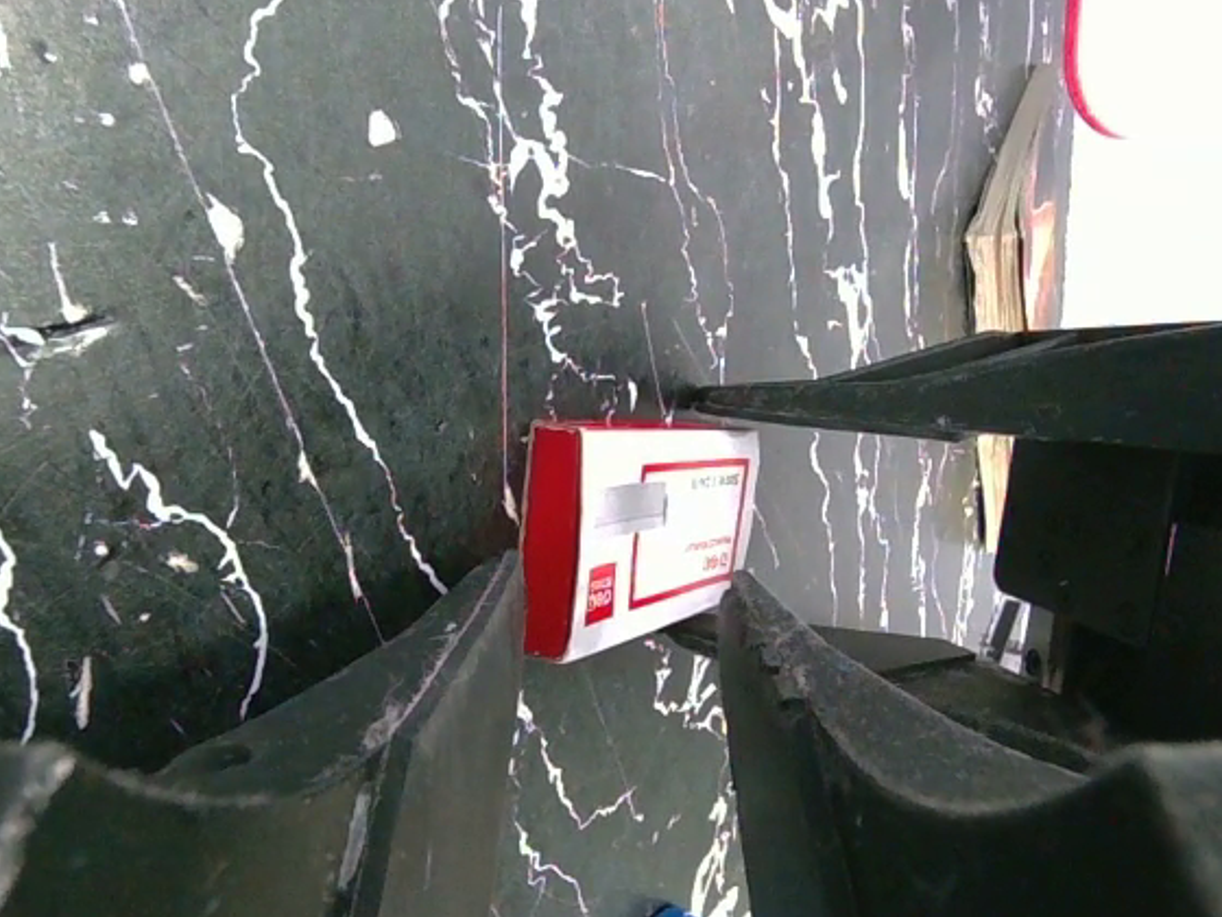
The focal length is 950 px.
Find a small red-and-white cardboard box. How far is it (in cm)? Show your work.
Pixel: (636, 490)
Edges: (638, 635), (641, 423)
Size in pixels = sqrt((641 - 638)^2 + (635 - 423)^2) = 212 px
True size: about 4.0 cm
Depth = focal length * true size / size in pixels = 950 * 4.0 / 212 = 17.9 cm
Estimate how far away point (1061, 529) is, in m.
0.199
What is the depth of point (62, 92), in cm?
8.7
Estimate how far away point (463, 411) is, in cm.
14.2
